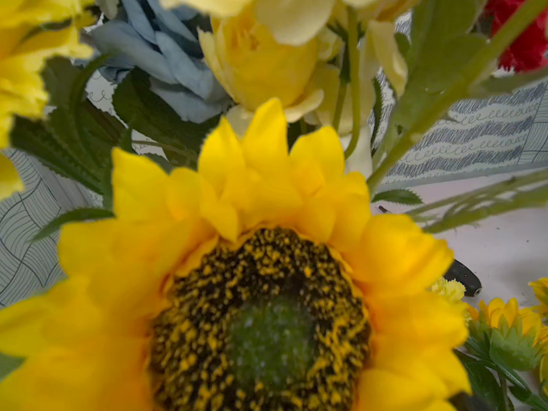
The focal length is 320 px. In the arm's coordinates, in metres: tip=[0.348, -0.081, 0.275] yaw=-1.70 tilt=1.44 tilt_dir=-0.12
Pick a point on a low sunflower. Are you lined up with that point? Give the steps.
Low sunflower: pixel (260, 346)
Where the gripper would land if lowered straight down: below the image
Offset right in the image ≈ -0.006 m
Offset up in the image ≈ -0.011 m, after correcting for the viewing angle (in raw pixels, the point is above the landing spot)
Image right, in the arm's axes = (cos(yaw), sin(yaw)) = (cos(-1.70), sin(-1.70)) = (-0.129, -0.992)
Image up, in the arm's axes = (-sin(yaw), cos(yaw)) = (0.992, -0.129)
Move = offset right * image right + offset up * image up = -0.006 * (-0.129, -0.992) + (-0.011) * (0.992, -0.129) = (-0.010, 0.007) m
Target = tip + move = (0.348, -0.081) + (-0.010, 0.007) = (0.338, -0.074) m
Distance to move = sqrt((-0.010)^2 + 0.007^2) = 0.012 m
Lined up (within 0.02 m)? 0.012 < 0.02, so yes
